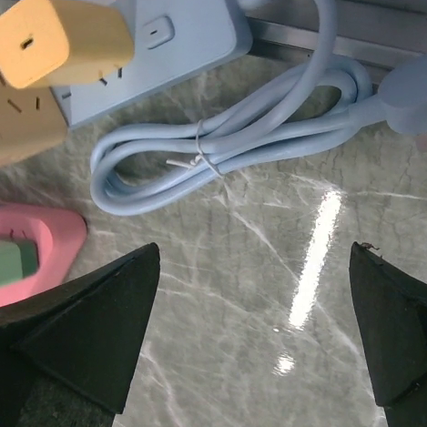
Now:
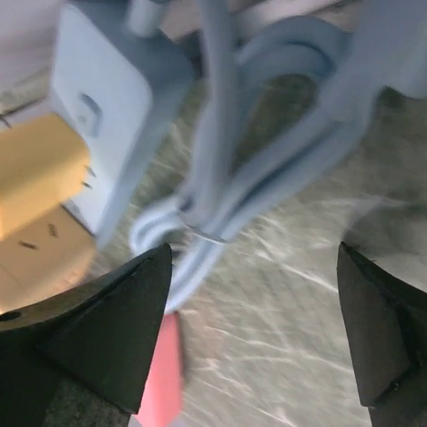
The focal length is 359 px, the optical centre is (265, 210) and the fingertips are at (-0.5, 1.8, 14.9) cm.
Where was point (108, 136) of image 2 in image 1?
[168, 56]
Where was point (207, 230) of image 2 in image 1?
[212, 160]
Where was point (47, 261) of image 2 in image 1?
[26, 129]
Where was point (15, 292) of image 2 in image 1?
out of view
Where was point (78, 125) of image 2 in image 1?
[139, 33]
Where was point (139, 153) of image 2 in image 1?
[177, 80]
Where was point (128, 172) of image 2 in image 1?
[154, 90]
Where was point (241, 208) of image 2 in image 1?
[244, 155]
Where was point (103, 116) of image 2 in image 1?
[173, 38]
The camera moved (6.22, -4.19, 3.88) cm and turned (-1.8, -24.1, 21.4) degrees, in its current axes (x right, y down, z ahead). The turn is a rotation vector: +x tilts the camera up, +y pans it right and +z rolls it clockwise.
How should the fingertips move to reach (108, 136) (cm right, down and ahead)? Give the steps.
Match in image 1: (168, 56)
Lens distortion: small
Corrected for the turn = (168, 56) rotated by (1.8, 24.1, -21.4) degrees = (268, 68)
Disparity in x = 268 − 108 = 160 px
Pixels from centre = 268 − 265 = 3 px
Depth = (focal length × move right − pixels from centre × move ahead) / disparity = (359 × 6.22 − 3 × 3.88) / 160 = (2232.98 − 11.64) / 160 = 2221.34 / 160 = 13.9 cm
Right of the camera = (x − centre x) × depth / focal length = (108 − 265) × 13.9 / 359 = -6.1 cm
Down from the camera = (y − centre y) × depth / focal length = (136 − 210) × 13.9 / 359 = -2.9 cm
Offset = (right, down, depth) − fingertips = (-6.1, -2.9, 13.9) − (-0.5, 1.8, 14.9) = (-5.6, -4.7, -1.0) cm
Is that point where the fingertips would close? no
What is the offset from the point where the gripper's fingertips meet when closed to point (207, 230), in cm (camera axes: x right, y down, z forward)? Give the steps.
Match in image 1: (212, 160)
Lens distortion: small
Corrected for the turn = (212, 160) rotated by (1.8, 24.1, -21.4) degrees = (345, 142)
Disparity in x = 345 − 207 = 138 px
Pixels from centre = 345 − 265 = 80 px
Depth = (focal length × move right − pixels from centre × move ahead) / disparity = (359 × 6.22 − 80 × 3.88) / 138 = (2232.98 − 310.4) / 138 = 1922.58 / 138 = 13.9 cm
Right of the camera = (x − centre x) × depth / focal length = (207 − 265) × 13.9 / 359 = -2.2 cm
Down from the camera = (y − centre y) × depth / focal length = (230 − 210) × 13.9 / 359 = 0.8 cm
Offset = (right, down, depth) − fingertips = (-2.2, 0.8, 13.9) − (-0.5, 1.8, 14.9) = (-1.7, -1.0, -1.0) cm
Is that point where the fingertips would close? maybe
